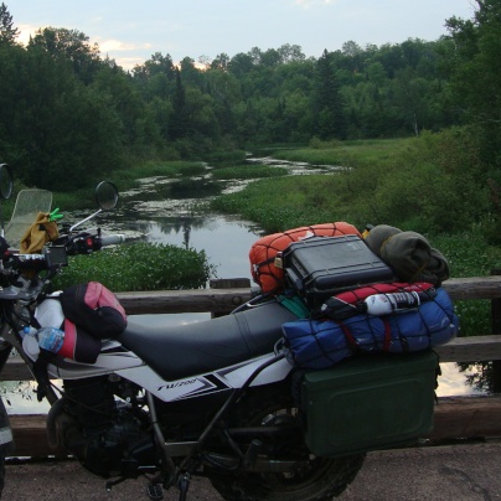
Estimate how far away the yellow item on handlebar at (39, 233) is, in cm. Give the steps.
Edge pixels: (50, 213), (22, 253)
Actual size ~ 18.7 cm
Size in pixels = sqrt((50 - 22)**2 + (253 - 213)**2) = 49 px
Focal length ~ 740 px
Depth = focal length * actual size / size in pixels = 740 * 18.7 / 49 = 282.4 cm
